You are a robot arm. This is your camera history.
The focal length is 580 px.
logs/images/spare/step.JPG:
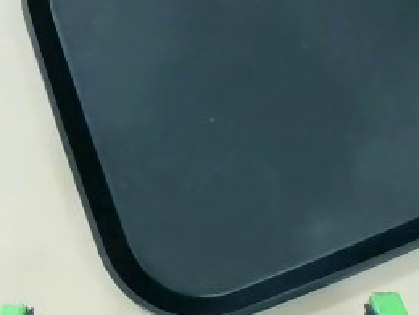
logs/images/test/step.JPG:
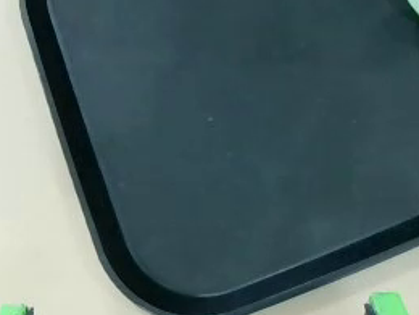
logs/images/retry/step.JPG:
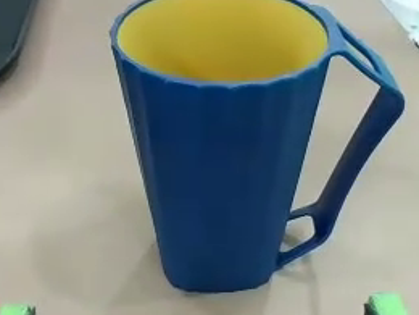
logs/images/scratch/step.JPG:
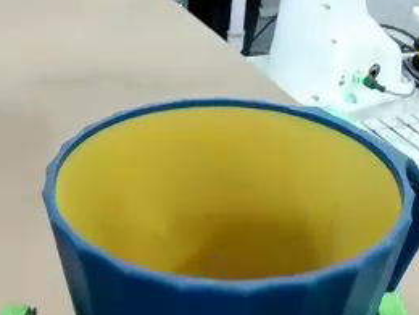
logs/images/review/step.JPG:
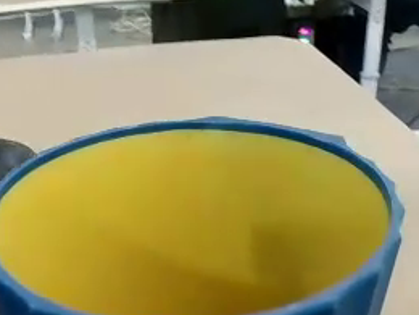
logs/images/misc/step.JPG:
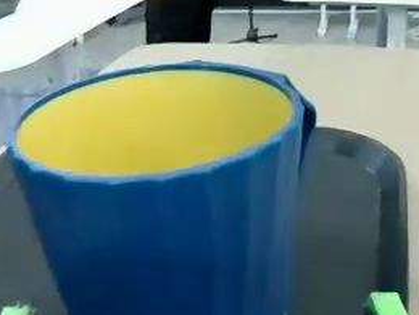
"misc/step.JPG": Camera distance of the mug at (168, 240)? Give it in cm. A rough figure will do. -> 13cm
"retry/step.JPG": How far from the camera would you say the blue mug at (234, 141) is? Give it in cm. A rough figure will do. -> 19cm
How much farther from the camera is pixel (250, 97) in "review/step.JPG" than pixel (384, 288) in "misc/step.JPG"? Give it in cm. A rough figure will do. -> 29cm
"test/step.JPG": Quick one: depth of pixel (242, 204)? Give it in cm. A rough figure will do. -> 31cm
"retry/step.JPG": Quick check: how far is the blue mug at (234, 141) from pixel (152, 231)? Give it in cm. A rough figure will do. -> 11cm
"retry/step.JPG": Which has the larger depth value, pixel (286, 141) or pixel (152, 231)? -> pixel (152, 231)
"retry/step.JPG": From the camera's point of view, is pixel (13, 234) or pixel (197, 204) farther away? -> pixel (13, 234)
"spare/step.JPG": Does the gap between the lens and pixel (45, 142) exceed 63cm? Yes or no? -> no
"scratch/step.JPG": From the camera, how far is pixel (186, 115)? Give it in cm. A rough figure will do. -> 14cm
